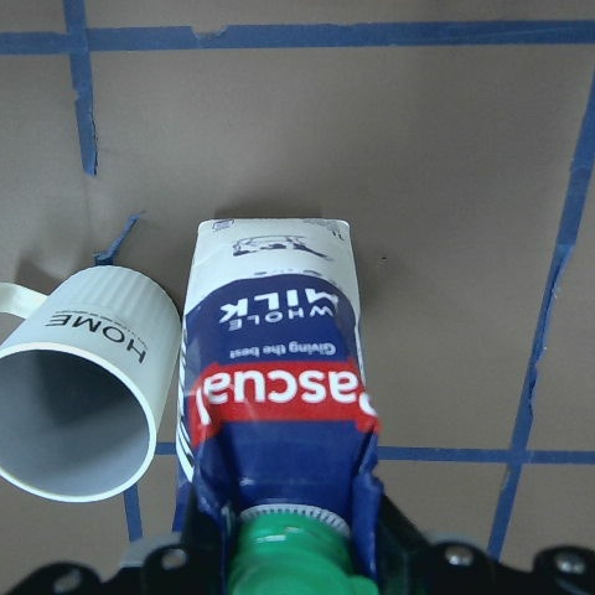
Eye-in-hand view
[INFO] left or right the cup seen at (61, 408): left
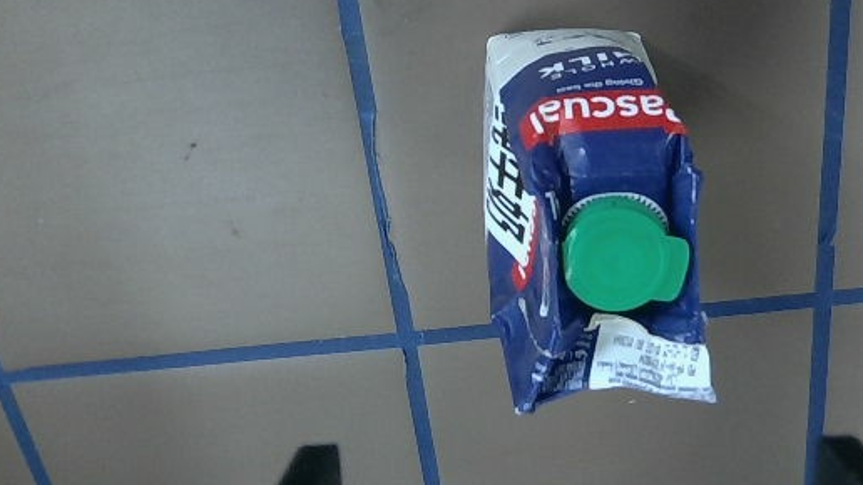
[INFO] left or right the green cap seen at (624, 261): right
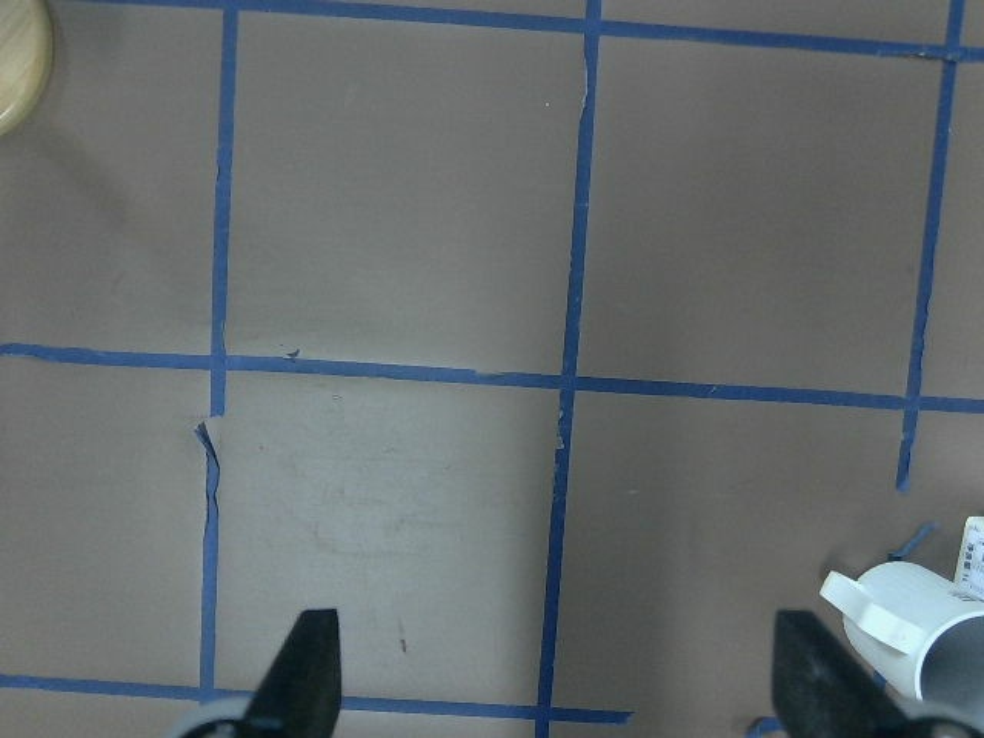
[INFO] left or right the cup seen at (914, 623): right
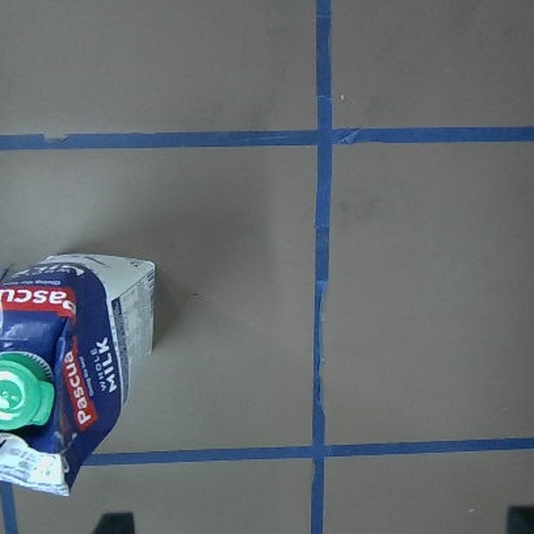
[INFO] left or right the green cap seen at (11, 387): left
